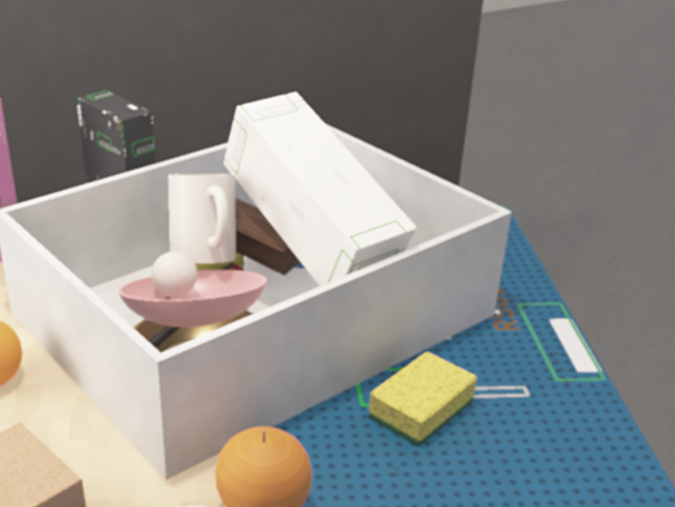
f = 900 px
[request] In three-dimensional space, how far apart are the point at column 507, row 284 and the box located at column 314, row 189?
[reply] ~30.5 cm
[request] In three-dimensional space, how far apart are the point at column 509, row 403 and the point at column 367, row 91?
[reply] ~66.6 cm
[request] In three-dimensional space, how far apart are the point at column 513, row 252 and the point at column 161, row 274?
[reply] ~44.7 cm
[request] In three-dimensional space, how far apart are the point at column 84, row 444 and the point at column 406, row 342?
[reply] ~31.3 cm
[request] Is it the point at column 509, row 403 or the point at column 513, row 252 that's closer to the camera?
[reply] the point at column 509, row 403
